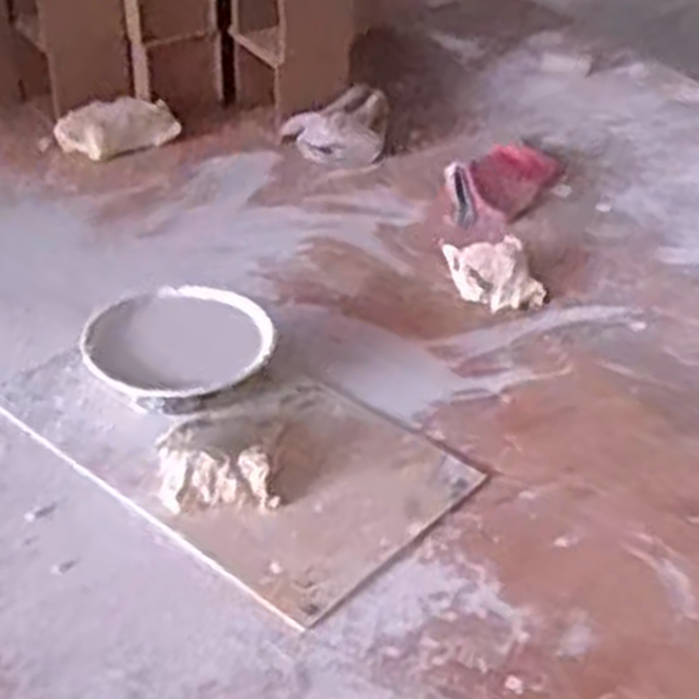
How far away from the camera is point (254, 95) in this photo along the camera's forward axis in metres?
1.57

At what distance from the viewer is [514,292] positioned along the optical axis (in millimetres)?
1196

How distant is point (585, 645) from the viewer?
32.48 inches

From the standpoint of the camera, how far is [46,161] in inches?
56.88

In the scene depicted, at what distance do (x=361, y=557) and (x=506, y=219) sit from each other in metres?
0.55

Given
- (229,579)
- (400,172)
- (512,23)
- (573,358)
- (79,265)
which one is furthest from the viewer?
(512,23)

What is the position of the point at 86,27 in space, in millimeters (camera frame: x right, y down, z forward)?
(-335, -410, 1475)

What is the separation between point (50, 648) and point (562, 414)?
49.9 cm

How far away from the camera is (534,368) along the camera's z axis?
3.650 ft

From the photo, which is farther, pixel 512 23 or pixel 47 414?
pixel 512 23

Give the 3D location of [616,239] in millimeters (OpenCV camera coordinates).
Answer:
(306, -125, 1299)

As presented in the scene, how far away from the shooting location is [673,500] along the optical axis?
954 millimetres

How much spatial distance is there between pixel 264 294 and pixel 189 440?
27.1cm

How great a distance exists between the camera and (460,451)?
39.73 inches

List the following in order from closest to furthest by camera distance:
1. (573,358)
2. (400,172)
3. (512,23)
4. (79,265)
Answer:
(573,358), (79,265), (400,172), (512,23)

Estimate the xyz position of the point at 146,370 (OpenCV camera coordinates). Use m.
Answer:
(-0.183, 0.019, 1.026)

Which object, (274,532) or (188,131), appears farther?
(188,131)

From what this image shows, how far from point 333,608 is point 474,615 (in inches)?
4.25

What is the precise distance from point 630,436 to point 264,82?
2.596 ft

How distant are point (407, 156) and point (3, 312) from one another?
541mm

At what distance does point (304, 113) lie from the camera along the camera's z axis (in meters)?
1.47

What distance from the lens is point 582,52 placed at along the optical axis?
1717 millimetres

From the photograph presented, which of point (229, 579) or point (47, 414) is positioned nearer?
point (229, 579)
